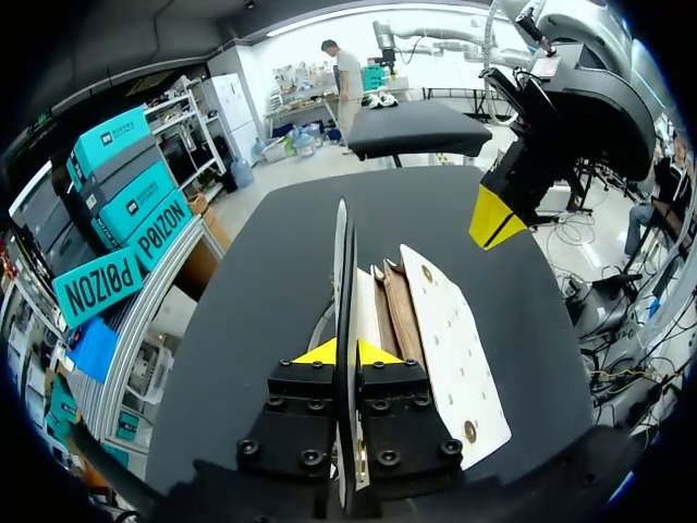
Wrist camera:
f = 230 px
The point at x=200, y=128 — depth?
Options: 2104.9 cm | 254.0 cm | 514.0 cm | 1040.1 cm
254.0 cm
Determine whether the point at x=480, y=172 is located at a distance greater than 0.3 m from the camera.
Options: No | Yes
Yes
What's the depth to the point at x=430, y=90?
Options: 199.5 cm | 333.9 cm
333.9 cm
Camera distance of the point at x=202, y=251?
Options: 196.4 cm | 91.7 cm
91.7 cm
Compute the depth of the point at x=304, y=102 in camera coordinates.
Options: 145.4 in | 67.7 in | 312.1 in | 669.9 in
145.4 in
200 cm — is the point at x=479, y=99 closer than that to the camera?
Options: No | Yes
No
